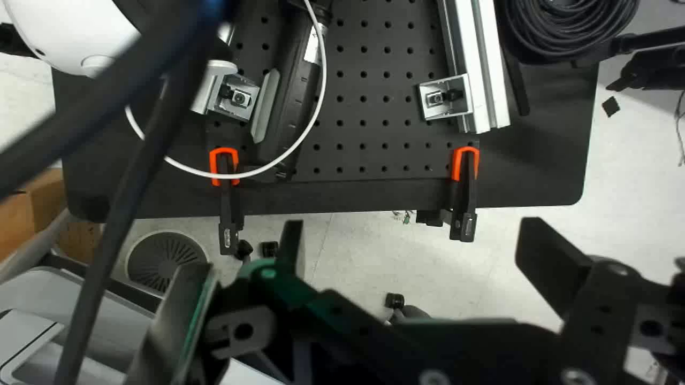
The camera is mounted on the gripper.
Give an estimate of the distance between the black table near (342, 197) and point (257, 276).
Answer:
About 0.334 m
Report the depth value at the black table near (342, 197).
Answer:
About 0.445 m
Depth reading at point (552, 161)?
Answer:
About 0.488 m
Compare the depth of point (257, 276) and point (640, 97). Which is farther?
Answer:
Point (640, 97)
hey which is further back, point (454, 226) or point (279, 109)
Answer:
Point (454, 226)
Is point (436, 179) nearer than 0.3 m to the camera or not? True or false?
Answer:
False
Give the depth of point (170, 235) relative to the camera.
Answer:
About 1.154 m
